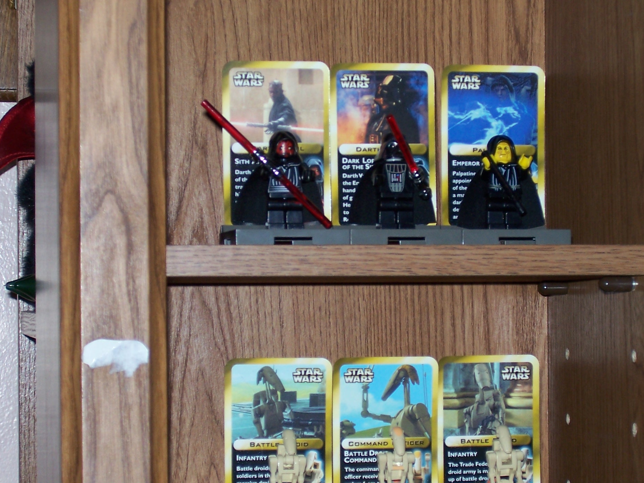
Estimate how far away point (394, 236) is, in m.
0.897
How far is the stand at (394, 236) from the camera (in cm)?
90.2
